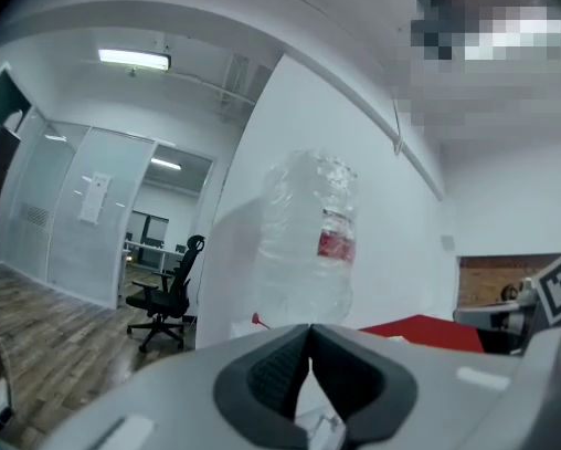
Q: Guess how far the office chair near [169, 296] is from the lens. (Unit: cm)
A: 138.0 cm.
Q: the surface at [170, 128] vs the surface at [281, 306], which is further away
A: The surface at [170, 128].
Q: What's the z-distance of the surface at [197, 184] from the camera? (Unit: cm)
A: 271.3 cm.
